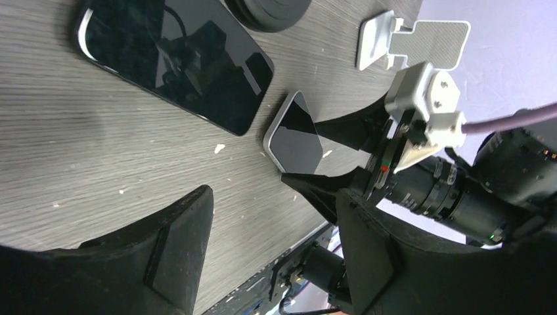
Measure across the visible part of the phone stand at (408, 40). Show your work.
Real span ≈ 13.8 cm
Opposite edges: (358, 40), (466, 40)
Apparent span = 466 - 358 = 108 px
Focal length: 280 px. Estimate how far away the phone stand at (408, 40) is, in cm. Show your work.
Depth = focal length · real span / apparent span = 280 · 13.8 / 108 = 35.8 cm
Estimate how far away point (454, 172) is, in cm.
24.6
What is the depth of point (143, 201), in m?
0.194
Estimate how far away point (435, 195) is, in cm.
24.6
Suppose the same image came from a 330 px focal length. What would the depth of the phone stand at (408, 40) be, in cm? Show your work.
Depth = focal length · real span / apparent span = 330 · 13.8 / 108 = 42.2 cm
